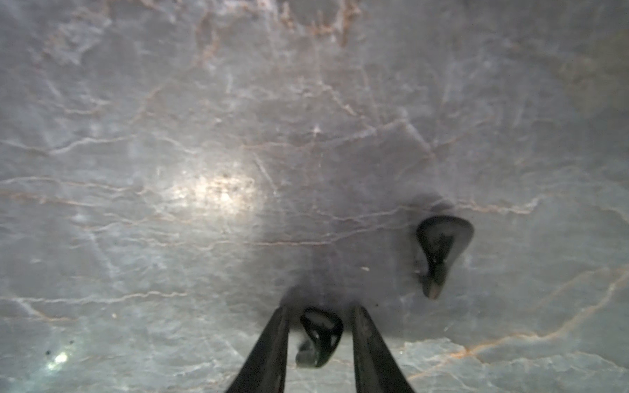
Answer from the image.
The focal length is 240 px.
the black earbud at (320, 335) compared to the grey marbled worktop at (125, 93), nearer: The grey marbled worktop
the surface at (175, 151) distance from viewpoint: 7 cm
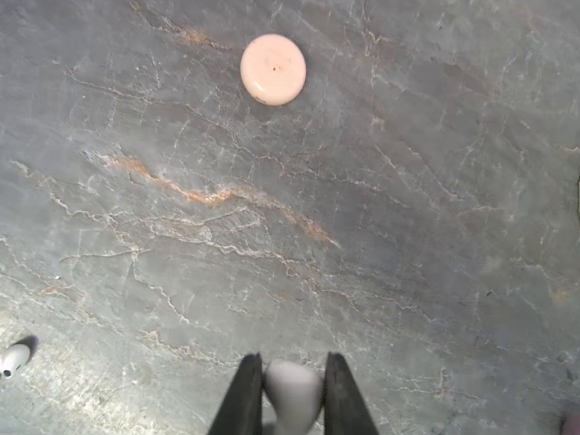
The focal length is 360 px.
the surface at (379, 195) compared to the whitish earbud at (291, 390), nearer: The whitish earbud at (291, 390)
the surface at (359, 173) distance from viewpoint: 29 cm
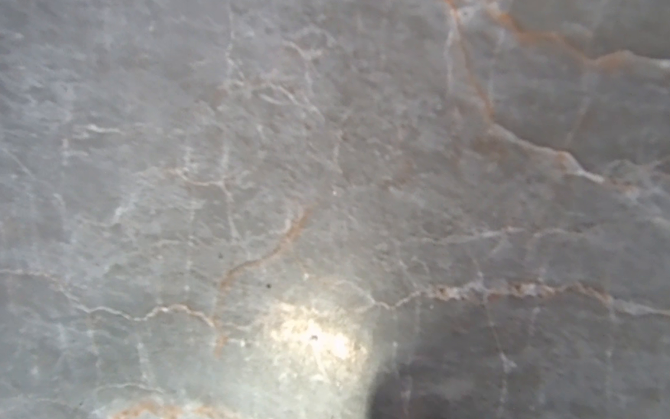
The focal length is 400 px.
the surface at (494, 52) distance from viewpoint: 7 cm
